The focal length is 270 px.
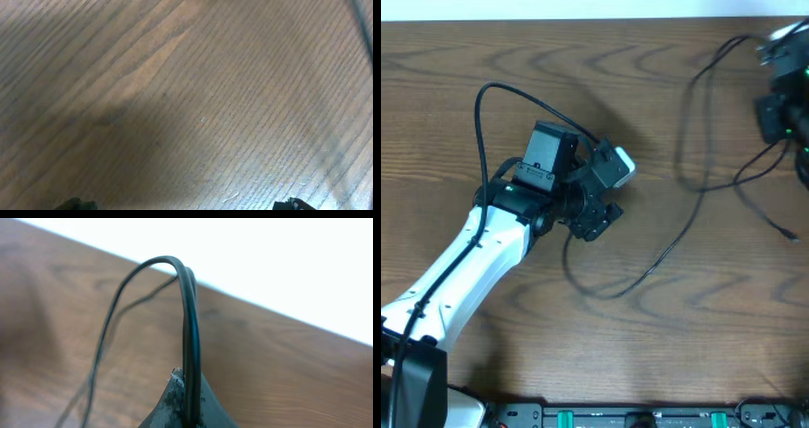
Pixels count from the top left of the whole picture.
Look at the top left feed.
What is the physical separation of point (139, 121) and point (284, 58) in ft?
0.419

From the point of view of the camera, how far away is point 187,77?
0.221 meters

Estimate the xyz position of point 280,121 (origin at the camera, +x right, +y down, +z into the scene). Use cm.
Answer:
(7.3, 1.3, 21.2)

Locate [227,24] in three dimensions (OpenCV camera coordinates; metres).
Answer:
(0.034, -0.067, 0.232)

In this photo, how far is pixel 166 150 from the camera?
0.207m

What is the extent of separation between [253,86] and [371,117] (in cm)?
9.4

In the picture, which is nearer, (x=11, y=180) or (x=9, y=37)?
(x=11, y=180)

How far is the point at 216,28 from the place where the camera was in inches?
9.13

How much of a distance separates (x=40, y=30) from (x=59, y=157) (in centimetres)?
11.0

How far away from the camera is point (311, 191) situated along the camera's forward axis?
19.9 cm

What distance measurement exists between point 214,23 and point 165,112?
0.086 metres

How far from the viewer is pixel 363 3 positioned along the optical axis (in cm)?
23.6

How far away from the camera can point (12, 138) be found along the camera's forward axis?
0.690ft

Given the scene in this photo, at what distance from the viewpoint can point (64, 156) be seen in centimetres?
20.6

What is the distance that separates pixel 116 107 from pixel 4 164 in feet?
0.314

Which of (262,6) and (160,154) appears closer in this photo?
(160,154)

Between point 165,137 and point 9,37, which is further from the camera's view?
point 9,37

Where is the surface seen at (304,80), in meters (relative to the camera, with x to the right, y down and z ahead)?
(0.095, -0.020, 0.220)

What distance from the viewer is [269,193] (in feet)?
0.651

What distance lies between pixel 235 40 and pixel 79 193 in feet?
0.564

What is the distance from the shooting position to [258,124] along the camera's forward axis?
0.693ft
